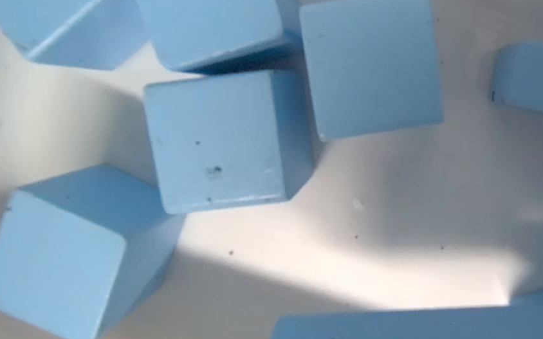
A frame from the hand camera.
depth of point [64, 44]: 12.0 centimeters.
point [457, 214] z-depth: 12.3 centimeters.
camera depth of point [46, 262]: 12.9 centimeters.
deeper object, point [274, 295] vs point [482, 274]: Point [274, 295].
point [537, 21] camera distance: 10.5 centimeters.
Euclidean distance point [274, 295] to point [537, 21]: 11.2 centimeters.
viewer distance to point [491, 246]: 12.2 centimeters.
